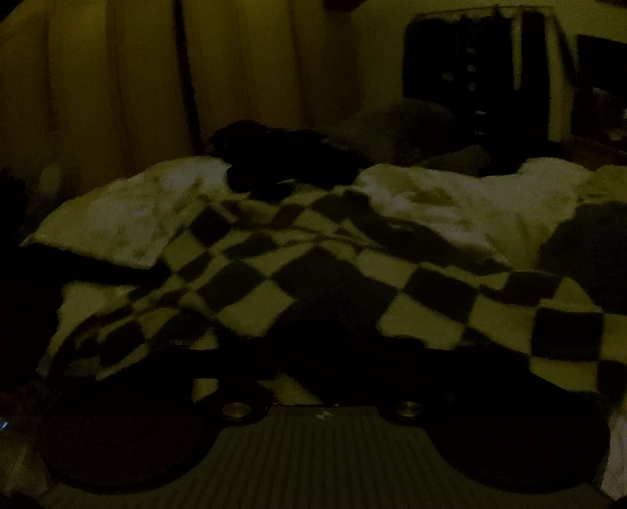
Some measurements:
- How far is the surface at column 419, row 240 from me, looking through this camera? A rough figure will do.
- Around 28 centimeters.
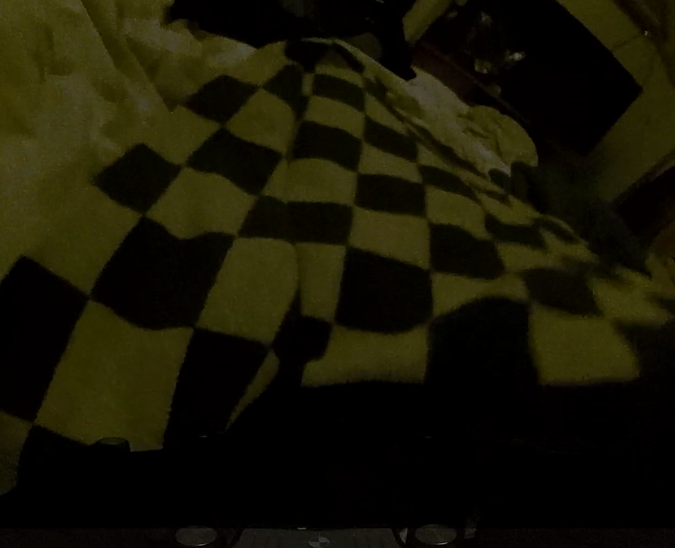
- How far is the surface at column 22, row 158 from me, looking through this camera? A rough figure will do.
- Around 14 centimeters.
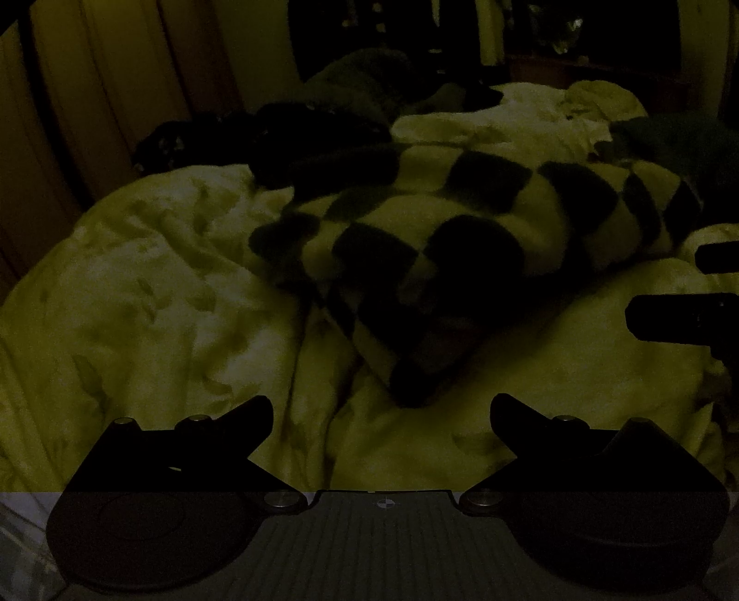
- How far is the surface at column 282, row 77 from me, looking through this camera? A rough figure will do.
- Around 191 centimeters.
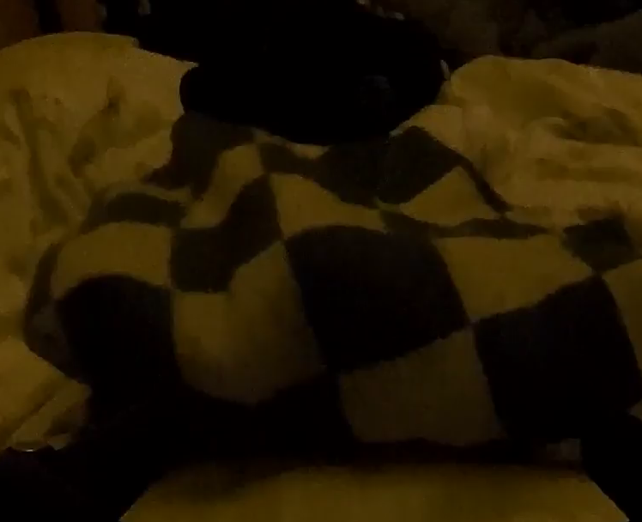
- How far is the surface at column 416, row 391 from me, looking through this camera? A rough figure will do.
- Around 21 centimeters.
